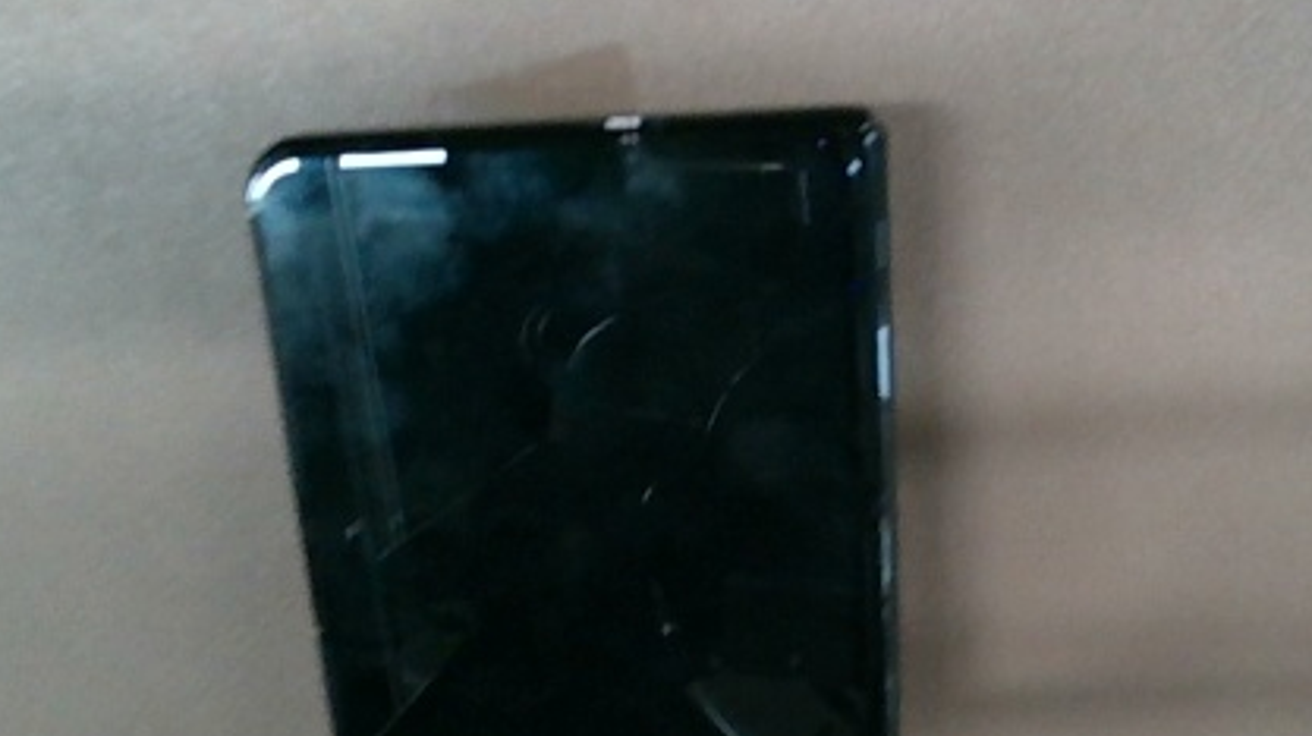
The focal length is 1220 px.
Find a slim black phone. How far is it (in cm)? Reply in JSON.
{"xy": [589, 353], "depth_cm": 12.3}
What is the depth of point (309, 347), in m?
0.128
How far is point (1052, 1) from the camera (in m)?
0.126
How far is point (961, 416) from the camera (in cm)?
14.1
